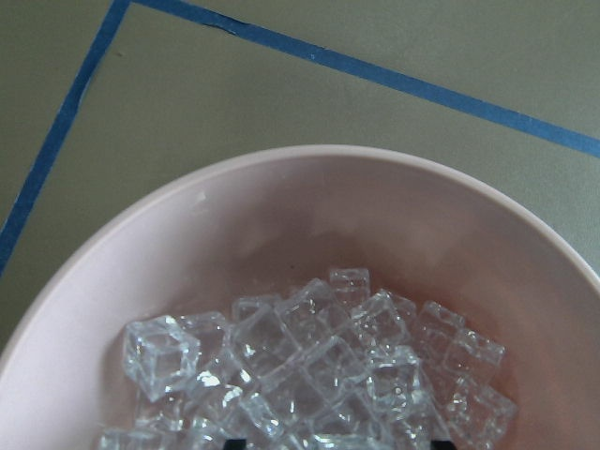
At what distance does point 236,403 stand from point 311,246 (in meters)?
0.070

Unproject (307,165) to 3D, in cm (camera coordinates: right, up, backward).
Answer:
(0.2, 1.9, -13.9)

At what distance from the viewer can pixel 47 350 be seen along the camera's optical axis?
13.4 centimetres

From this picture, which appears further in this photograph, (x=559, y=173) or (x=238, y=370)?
(x=559, y=173)

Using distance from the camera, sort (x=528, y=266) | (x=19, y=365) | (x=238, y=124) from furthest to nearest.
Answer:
(x=238, y=124), (x=528, y=266), (x=19, y=365)

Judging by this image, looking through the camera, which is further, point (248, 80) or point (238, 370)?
point (248, 80)

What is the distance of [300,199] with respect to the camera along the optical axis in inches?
6.13

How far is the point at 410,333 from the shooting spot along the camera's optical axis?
18.7 cm

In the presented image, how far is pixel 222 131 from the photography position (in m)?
0.236

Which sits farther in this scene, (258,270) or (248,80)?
(248,80)

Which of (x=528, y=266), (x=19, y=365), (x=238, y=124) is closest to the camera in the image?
(x=19, y=365)

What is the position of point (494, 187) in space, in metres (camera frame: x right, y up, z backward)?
(0.106, 0.019, -0.237)

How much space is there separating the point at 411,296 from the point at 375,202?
0.210 feet

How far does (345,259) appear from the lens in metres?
0.195

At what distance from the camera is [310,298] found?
186mm

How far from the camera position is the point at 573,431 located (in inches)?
6.16

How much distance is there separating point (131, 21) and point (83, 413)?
0.669 feet

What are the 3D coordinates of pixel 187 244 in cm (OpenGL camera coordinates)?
(-4.2, -0.8, -16.0)

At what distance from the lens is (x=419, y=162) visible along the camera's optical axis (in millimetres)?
136

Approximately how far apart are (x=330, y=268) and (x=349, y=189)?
0.059 metres

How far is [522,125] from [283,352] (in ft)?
0.600

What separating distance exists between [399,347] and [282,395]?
5.1 cm

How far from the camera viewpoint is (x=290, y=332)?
179mm
